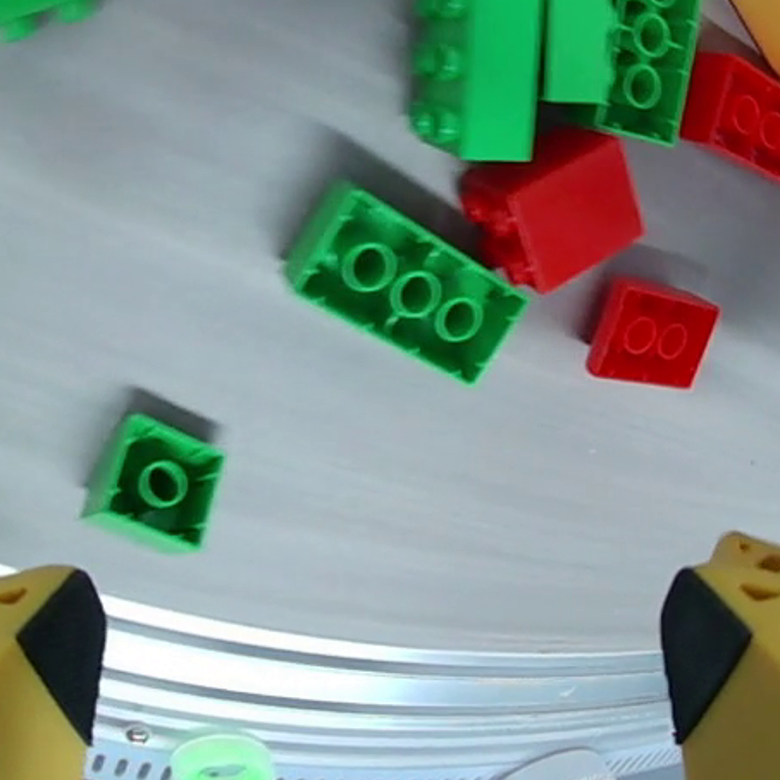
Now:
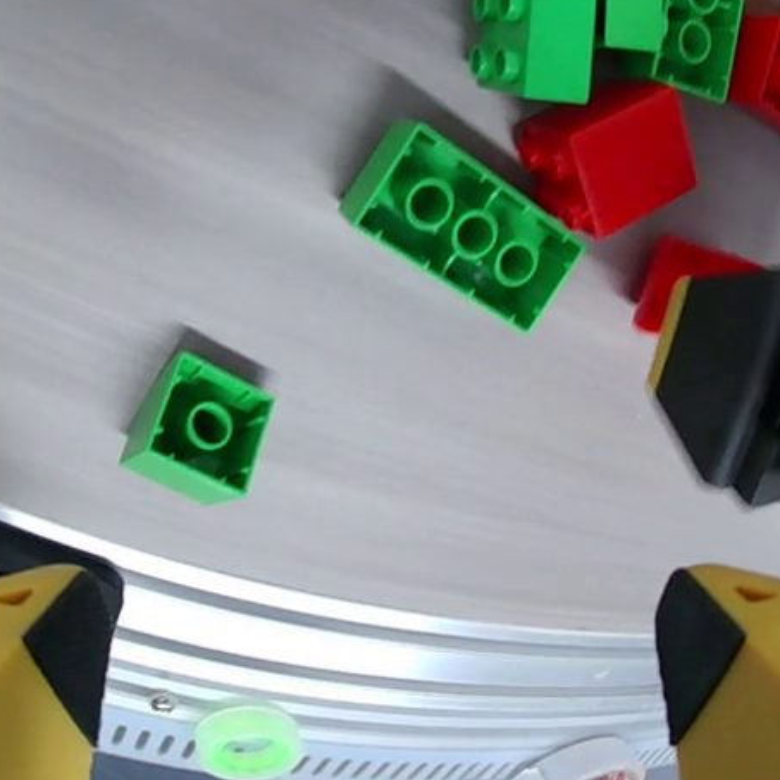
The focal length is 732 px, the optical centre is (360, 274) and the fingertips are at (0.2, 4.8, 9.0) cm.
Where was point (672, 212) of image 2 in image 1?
[620, 258]
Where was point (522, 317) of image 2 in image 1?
[467, 372]
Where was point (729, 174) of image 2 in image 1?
[682, 213]
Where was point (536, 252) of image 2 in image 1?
[479, 307]
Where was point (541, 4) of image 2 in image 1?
[479, 63]
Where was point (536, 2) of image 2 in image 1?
[474, 61]
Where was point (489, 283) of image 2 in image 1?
[433, 339]
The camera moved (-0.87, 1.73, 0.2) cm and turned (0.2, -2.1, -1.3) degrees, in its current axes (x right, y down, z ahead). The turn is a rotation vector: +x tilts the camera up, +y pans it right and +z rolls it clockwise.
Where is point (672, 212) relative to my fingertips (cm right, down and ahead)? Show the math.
In image 1: (620, 258)
Lens distortion: small
Corrected for the turn = (620, 258) rotated by (-0.2, 2.1, 1.3) degrees = (651, 267)
Shift in y = 267 - 212 = 55 px
Pixels from centre = 267 - 274 = -7 px
Depth = (focal length × move down - pixels from centre × move ahead) / shift = (732 × 1.73 - (-7) × 0.2) / 55 = (1266.36 - (-1.4)) / 55 = 1267.76 / 55 = 23.1 cm
Right of the camera ≈ 10.6 cm
Down from the camera ≈ -2.1 cm
From the fingertips = (right, down, depth) - fingertips = (10.6, -2.1, 23.1) - (0.2, 4.8, 9.0) = (10.4, -6.9, 14.1) cm
Between the fingers? no
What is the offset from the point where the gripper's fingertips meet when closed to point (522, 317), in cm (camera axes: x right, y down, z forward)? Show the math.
In image 1: (467, 372)
Lens distortion: small
Corrected for the turn = (467, 372) rotated by (-0.2, 2.1, 1.3) degrees = (492, 378)
Shift in y = 378 - 317 = 61 px
Pixels from centre = 378 - 274 = 104 px
Depth = (focal length × move down - pixels from centre × move ahead) / shift = (732 × 1.73 - 104 × 0.2) / 61 = (1266.36 - 20.8) / 61 = 1245.56 / 61 = 20.4 cm
Right of the camera = (x - centre x) × depth / focal length = (522 - 360) × 20.4 / 732 = 4.5 cm
Down from the camera = (y - centre y) × depth / focal length = (317 - 274) × 20.4 / 732 = 1.2 cm
From the fingertips = (right, down, depth) - fingertips = (4.5, 1.2, 20.4) - (0.2, 4.8, 9.0) = (4.3, -3.6, 11.4) cm
Between the fingers? no
